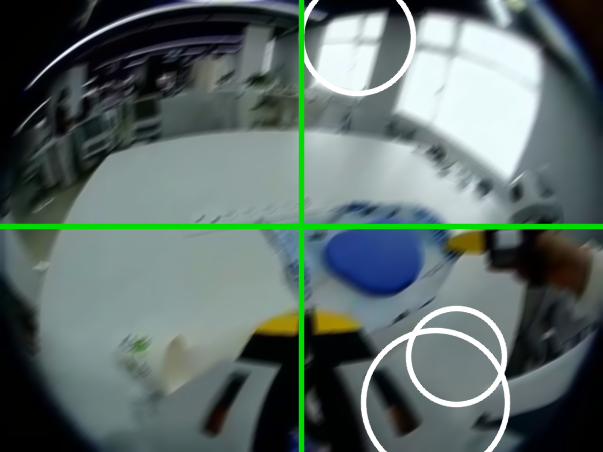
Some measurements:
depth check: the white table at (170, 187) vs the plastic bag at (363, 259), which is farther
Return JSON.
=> {"answer": "white table"}
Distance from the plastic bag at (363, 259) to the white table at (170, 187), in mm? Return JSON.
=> {"answer_mm": 477}
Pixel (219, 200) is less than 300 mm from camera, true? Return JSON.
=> {"answer": false}
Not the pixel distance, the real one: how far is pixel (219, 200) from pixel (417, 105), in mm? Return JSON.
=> {"answer_mm": 2649}
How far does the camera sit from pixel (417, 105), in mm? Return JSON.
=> {"answer_mm": 1934}
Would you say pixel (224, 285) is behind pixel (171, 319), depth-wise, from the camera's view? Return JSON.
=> {"answer": true}
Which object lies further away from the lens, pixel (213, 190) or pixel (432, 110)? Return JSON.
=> {"answer": "pixel (432, 110)"}
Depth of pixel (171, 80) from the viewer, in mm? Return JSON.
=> {"answer_mm": 1824}
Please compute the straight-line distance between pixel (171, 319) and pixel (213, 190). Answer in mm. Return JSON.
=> {"answer_mm": 306}
